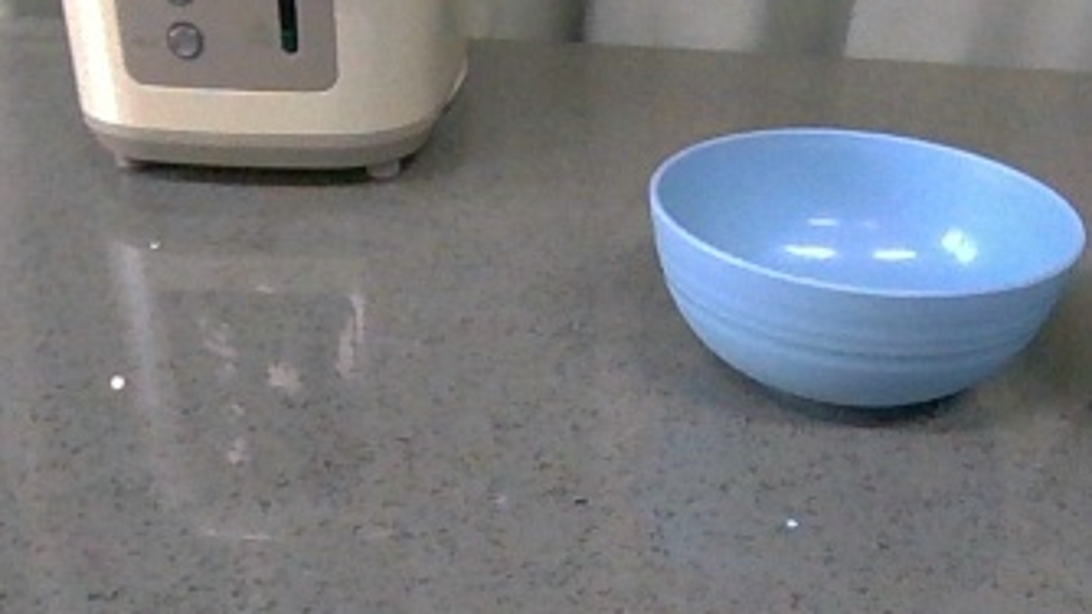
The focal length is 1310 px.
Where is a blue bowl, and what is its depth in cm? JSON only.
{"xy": [926, 246], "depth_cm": 45.3}
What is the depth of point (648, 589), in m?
0.33
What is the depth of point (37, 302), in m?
0.45
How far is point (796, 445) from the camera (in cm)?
38.9
